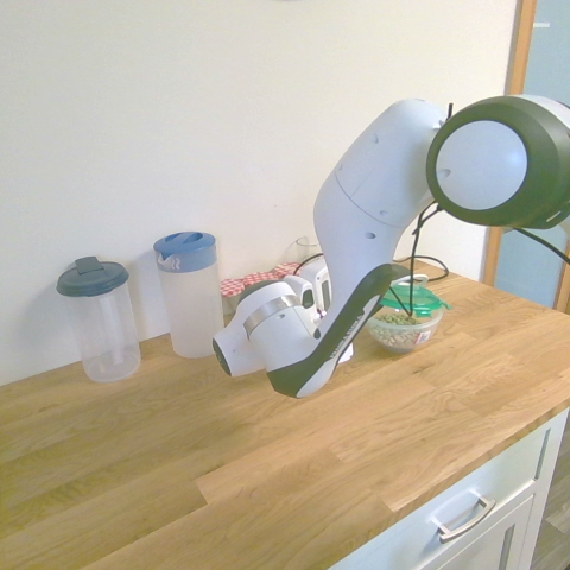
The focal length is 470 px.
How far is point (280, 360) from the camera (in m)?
0.649
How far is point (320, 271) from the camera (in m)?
0.791
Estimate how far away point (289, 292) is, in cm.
69.0
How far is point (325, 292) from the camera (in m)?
0.814
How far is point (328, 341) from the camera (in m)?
0.590
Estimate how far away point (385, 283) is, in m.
0.545
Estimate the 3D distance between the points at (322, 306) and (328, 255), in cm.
28.5
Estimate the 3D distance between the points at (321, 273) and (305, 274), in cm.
3.0
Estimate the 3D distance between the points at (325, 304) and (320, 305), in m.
0.027
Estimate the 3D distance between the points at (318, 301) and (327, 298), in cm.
3.1
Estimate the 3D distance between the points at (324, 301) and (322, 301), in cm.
0.5
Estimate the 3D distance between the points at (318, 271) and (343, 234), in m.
0.277
